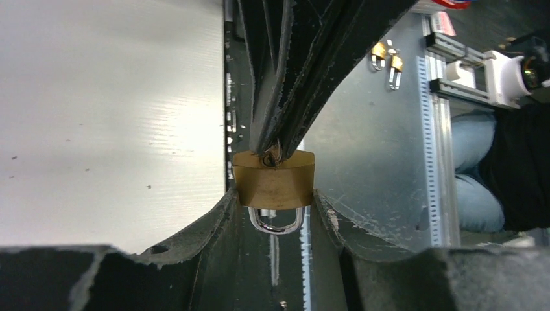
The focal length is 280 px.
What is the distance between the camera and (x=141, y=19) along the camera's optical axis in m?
0.338

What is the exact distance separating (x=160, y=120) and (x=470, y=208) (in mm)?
803

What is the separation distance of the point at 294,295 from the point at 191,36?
39.2 cm

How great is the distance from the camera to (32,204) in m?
0.270

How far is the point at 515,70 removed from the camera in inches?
29.36

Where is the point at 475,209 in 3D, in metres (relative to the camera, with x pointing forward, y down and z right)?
(0.761, 0.146, 0.536)

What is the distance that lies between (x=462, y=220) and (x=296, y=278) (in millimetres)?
574

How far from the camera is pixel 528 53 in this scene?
0.749 meters

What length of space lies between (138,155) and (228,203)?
0.252 m

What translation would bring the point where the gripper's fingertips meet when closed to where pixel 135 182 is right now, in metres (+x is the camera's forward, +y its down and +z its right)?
(0.170, 0.011, -0.162)

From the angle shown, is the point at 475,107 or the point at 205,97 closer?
the point at 205,97

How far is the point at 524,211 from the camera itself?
76.8 centimetres

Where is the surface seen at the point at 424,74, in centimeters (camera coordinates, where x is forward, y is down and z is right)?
(65.5, -19.4, 34.2)

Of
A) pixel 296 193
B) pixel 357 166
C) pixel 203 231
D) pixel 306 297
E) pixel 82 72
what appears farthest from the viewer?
pixel 357 166

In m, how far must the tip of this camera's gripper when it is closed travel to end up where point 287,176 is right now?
0.026

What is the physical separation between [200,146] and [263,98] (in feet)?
0.904

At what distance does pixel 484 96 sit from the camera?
2.495 ft

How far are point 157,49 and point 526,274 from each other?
38.9 centimetres

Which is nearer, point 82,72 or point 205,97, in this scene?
point 82,72

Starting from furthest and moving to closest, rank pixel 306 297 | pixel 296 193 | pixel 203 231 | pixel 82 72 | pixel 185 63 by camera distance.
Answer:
1. pixel 306 297
2. pixel 185 63
3. pixel 82 72
4. pixel 296 193
5. pixel 203 231

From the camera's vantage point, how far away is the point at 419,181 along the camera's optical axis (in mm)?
607

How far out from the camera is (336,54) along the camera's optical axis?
0.081 meters

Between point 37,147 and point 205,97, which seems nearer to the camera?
point 37,147

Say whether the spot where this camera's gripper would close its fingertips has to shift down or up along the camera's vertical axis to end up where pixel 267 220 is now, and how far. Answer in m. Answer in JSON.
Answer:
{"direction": "down", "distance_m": 0.073}

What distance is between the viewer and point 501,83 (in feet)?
2.525

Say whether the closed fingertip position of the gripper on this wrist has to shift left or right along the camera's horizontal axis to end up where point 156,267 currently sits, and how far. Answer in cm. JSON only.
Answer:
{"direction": "left", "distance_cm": 1.7}

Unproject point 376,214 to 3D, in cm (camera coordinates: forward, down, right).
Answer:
(52.2, 10.8, 18.1)
